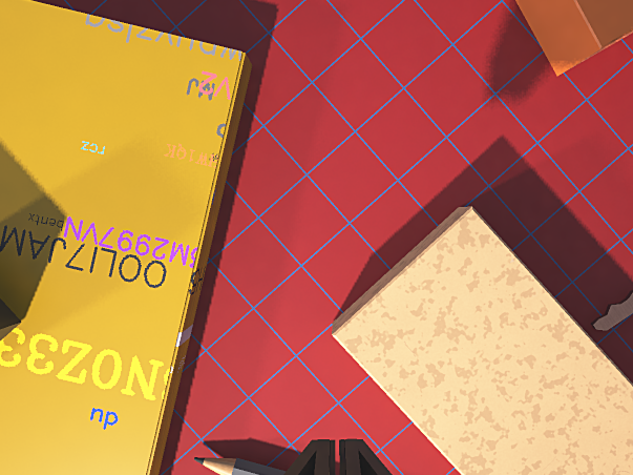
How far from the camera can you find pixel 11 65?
214 millimetres

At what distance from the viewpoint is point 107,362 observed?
0.712ft

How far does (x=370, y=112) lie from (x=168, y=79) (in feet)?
0.24

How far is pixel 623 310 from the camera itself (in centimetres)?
22.7

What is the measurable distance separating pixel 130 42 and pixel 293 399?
141mm

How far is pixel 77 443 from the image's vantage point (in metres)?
0.22

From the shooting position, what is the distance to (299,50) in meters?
0.23

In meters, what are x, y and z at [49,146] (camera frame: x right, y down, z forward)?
(-0.092, -0.031, 0.215)

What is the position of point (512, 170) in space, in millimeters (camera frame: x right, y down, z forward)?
(74, -25, 229)

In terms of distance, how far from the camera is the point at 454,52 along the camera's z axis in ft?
0.75

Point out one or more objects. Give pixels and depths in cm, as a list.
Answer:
- book (59, 230): 21.6 cm
- box (506, 373): 20.7 cm

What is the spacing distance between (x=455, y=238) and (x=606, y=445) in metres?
0.09

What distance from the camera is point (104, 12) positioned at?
23.1 cm

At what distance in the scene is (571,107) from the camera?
0.746ft

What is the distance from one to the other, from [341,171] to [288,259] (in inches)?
1.52
